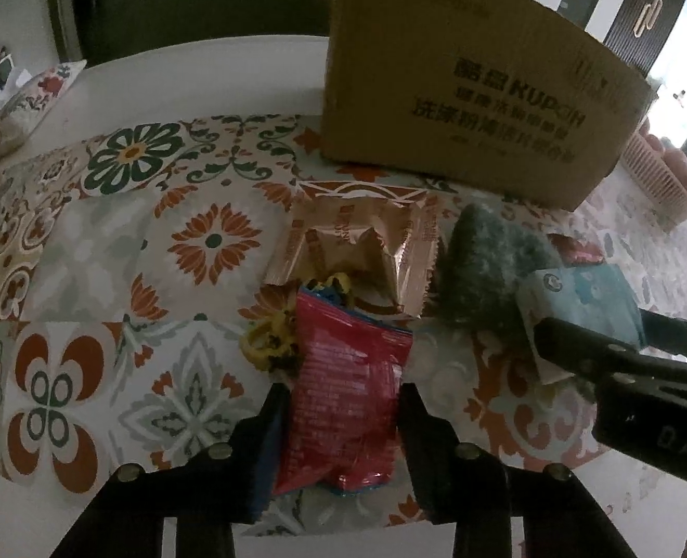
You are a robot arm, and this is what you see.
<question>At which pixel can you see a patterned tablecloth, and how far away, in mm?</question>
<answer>97,280, 146 mm</answer>
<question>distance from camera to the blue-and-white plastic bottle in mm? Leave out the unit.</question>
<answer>not in this picture</answer>
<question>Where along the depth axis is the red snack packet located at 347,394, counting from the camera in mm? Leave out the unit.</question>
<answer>105</answer>
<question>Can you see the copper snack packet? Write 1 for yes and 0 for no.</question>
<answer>1</answer>
